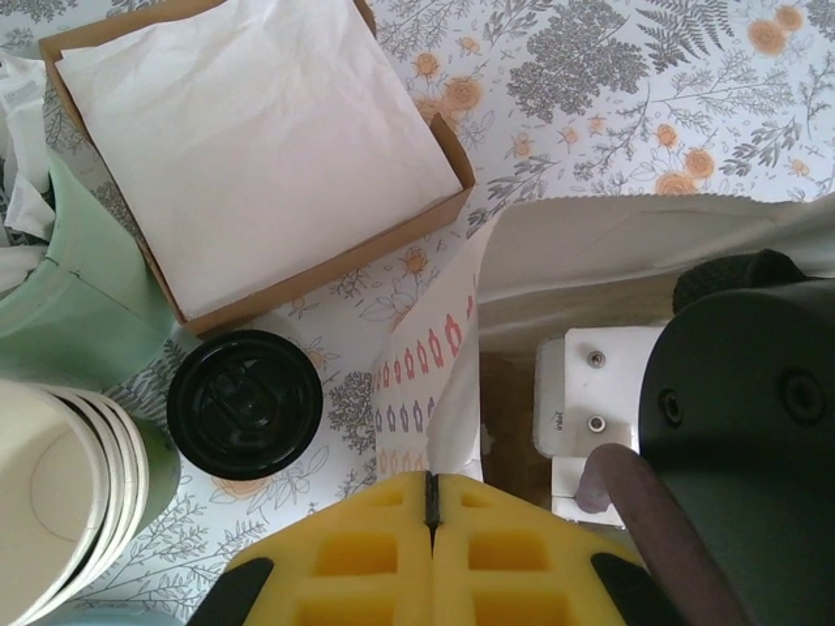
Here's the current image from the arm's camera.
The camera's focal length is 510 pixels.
If the black lid were pushed farther away from the gripper in the camera view, which side of the gripper would it end up on, right or left? Answer: Left.
If this photo were rotated 180 degrees, would the black lid end up right of centre? Answer: Yes.
